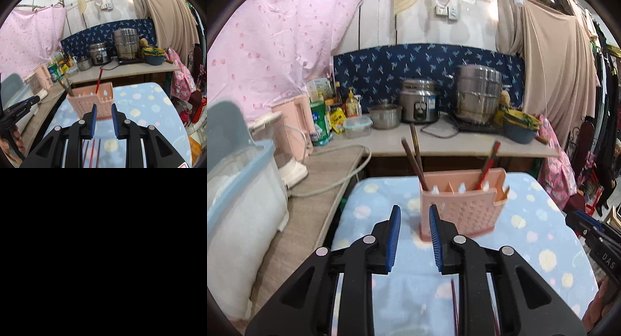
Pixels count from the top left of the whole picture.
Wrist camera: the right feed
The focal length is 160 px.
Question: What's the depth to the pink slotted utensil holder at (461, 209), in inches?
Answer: The camera is 10.9 inches from the pink slotted utensil holder at (461, 209).

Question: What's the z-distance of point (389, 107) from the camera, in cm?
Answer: Around 80.0 centimetres.

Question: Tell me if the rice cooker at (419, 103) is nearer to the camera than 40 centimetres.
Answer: No.

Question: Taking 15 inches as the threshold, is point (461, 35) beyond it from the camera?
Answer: Yes.

